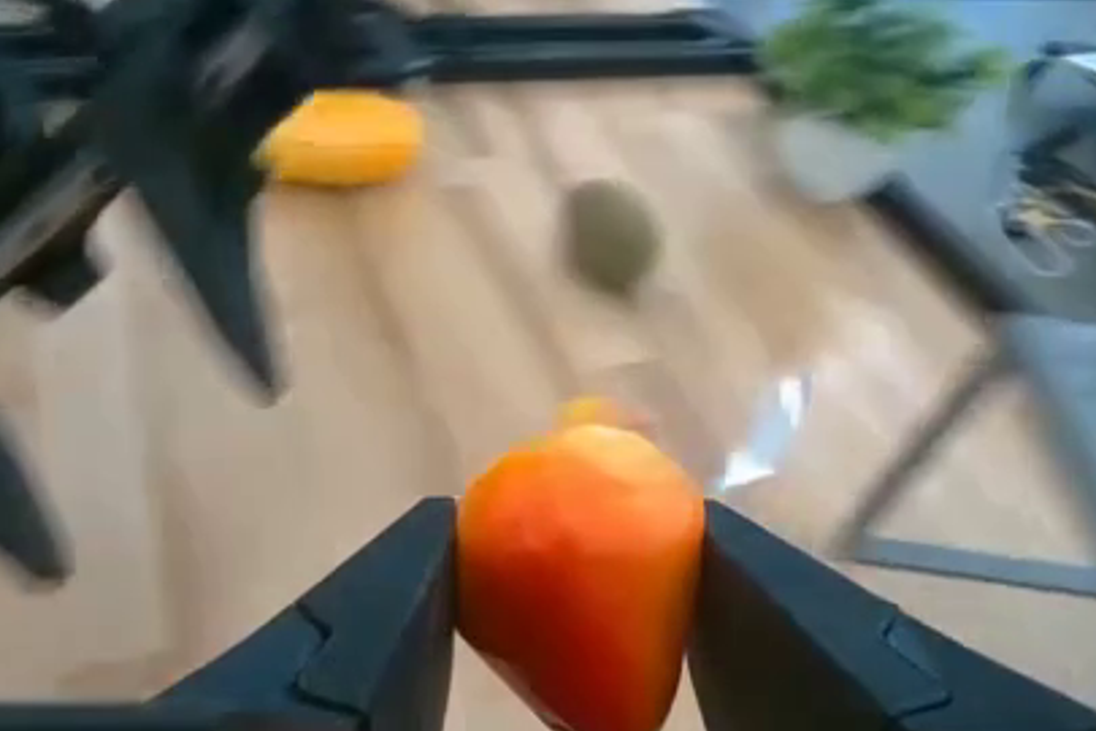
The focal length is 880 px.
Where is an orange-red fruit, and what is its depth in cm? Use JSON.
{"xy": [577, 542], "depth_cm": 8.7}
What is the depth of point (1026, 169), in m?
2.530
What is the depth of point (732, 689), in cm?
8.6
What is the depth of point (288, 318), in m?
0.477
